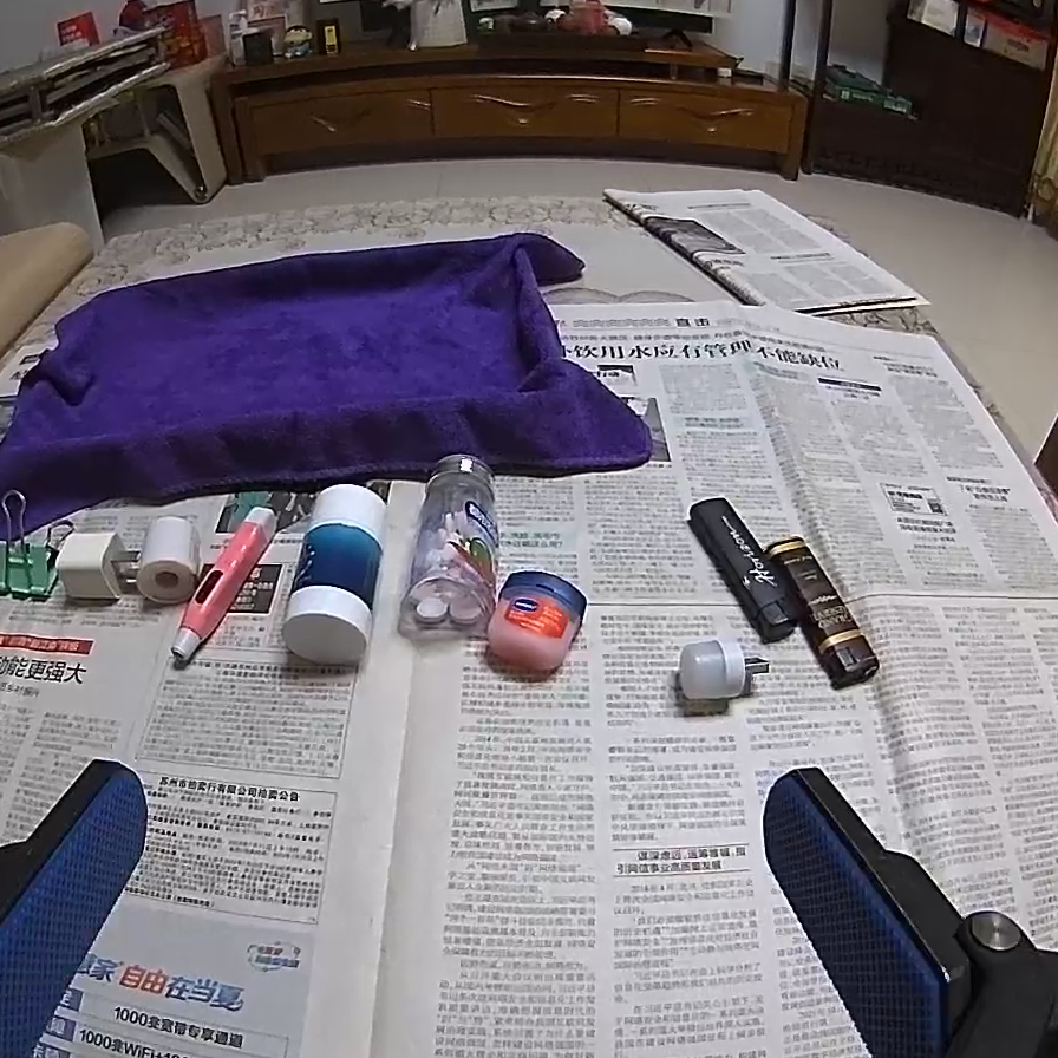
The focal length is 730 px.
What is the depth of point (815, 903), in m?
0.085
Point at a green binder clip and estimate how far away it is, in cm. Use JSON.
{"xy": [25, 569], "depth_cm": 34.1}
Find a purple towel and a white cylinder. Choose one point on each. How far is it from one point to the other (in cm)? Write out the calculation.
Purple towel: at (307, 372), depth ≈ 44.6 cm
White cylinder: at (169, 553), depth ≈ 31.7 cm
Offset across the image ≈ 12.3 cm
Depth offset = 44.6 − 31.7 = 12.9 cm
Distance = √(offset across the image² + depth offset²) = √(12.3² + 12.9²) = 17.8 cm
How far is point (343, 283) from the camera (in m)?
0.510
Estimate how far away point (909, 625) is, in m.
0.292
